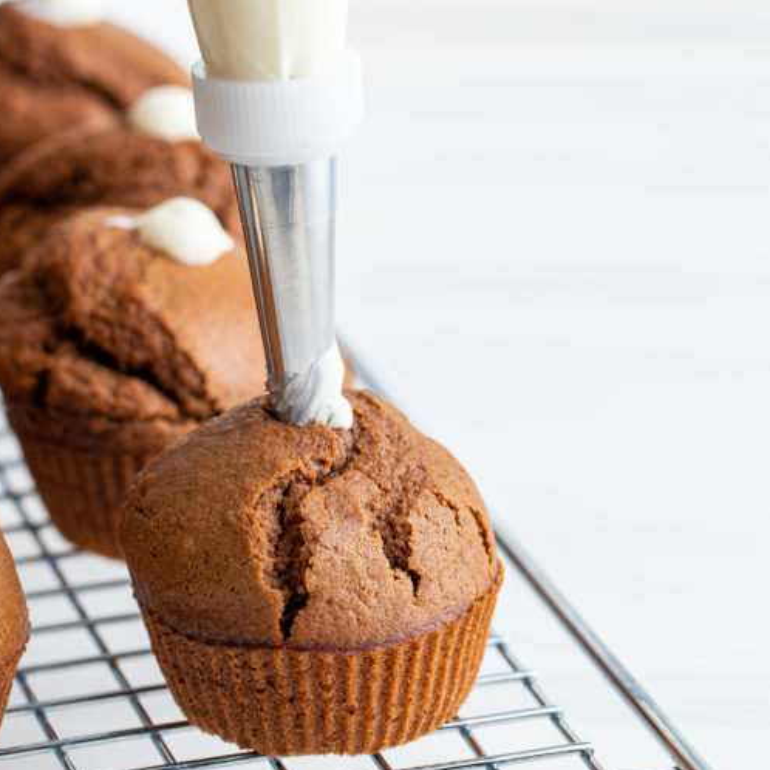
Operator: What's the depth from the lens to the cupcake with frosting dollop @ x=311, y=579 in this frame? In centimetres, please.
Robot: 51.1
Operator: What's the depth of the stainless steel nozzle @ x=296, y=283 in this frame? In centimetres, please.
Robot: 50.4
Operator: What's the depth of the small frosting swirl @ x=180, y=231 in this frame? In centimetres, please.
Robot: 61.2
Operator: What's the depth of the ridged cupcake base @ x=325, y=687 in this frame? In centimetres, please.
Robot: 51.7
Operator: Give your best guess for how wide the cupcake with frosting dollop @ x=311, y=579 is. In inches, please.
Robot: 2.7
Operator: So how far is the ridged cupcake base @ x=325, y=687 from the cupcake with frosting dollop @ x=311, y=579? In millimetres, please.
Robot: 21
